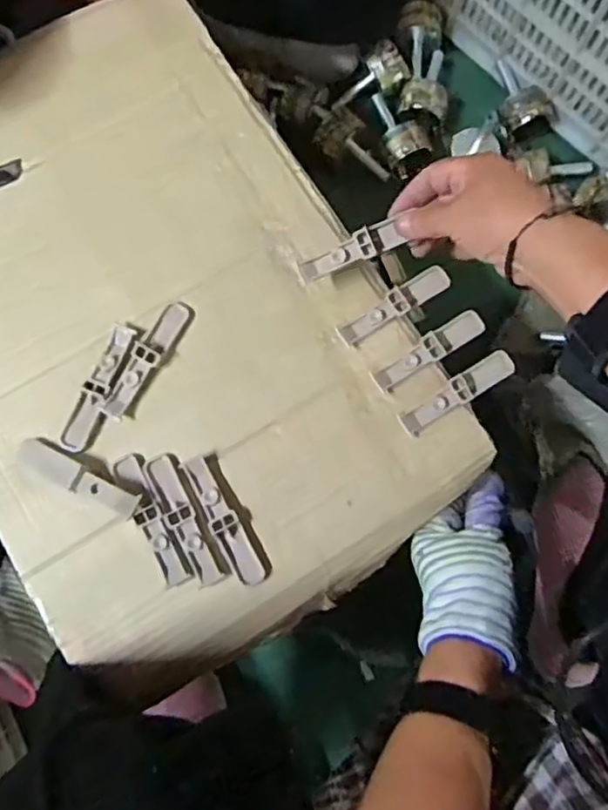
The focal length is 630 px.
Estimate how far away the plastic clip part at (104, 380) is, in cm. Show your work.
Edges: (127, 323), (72, 452)
Real span ≈ 10.5 cm
Span in pixels = √((127 − 72)² + (452 − 323)²) = 140 px
Depth = focal length × real span / span in pixels = 630 × 10.5 / 140 = 47.2 cm
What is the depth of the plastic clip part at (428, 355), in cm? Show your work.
Edges: (376, 384), (480, 317)
Real span ≈ 9.4 cm
Span in pixels = √((480 − 376)² + (384 − 317)²) = 124 px
Depth = focal length × real span / span in pixels = 630 × 9.4 / 124 = 47.8 cm
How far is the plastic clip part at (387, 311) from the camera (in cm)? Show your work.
Edges: (341, 338), (446, 273)
Real span ≈ 9.6 cm
Span in pixels = √((446 − 341)² + (338 − 273)²) = 123 px
Depth = focal length × real span / span in pixels = 630 × 9.6 / 123 = 49.2 cm
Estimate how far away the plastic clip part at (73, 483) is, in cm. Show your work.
Edges: (21, 445), (135, 512)
Real span ≈ 9.4 cm
Span in pixels = √((135 − 21)² + (512 − 445)²) = 132 px
Depth = focal length × real span / span in pixels = 630 × 9.4 / 132 = 44.9 cm
